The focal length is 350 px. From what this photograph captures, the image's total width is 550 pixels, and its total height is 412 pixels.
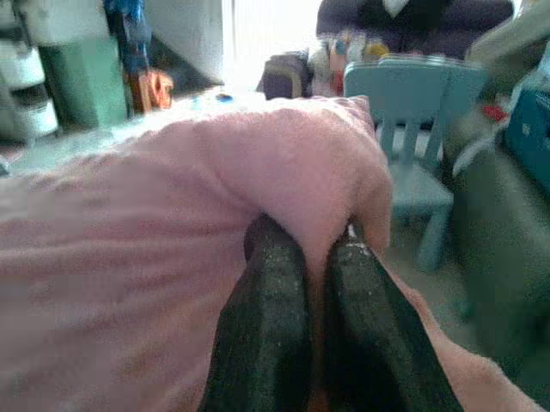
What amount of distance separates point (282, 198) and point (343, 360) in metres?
0.037

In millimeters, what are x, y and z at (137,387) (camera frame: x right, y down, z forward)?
(-34, 47, 87)

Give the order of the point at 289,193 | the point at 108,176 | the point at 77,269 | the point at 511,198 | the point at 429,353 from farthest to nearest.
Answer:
the point at 511,198
the point at 108,176
the point at 77,269
the point at 289,193
the point at 429,353

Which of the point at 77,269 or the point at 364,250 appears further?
the point at 77,269

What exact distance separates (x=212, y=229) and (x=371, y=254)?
0.178ft

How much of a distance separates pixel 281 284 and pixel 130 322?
56 millimetres

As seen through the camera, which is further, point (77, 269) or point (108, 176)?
point (108, 176)

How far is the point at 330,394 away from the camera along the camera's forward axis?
6.7 centimetres

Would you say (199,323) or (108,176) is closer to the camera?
(199,323)

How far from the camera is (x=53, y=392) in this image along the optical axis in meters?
0.090

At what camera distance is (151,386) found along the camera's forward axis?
0.285 ft

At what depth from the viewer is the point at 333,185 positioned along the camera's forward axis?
0.258 feet

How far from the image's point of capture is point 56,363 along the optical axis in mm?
93

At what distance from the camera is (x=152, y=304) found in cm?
9.9

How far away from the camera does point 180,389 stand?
0.280 ft

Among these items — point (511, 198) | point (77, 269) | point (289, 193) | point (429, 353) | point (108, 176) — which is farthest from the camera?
point (511, 198)

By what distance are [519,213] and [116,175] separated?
98.2cm

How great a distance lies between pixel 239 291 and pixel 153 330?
1.75 inches

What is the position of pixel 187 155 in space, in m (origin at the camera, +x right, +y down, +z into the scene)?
(-0.030, -0.015, 0.119)

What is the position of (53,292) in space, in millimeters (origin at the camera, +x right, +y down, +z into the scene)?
(-66, 27, 103)

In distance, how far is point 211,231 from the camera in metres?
0.108

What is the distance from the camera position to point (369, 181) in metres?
0.084

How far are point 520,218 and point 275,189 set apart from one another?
970 millimetres
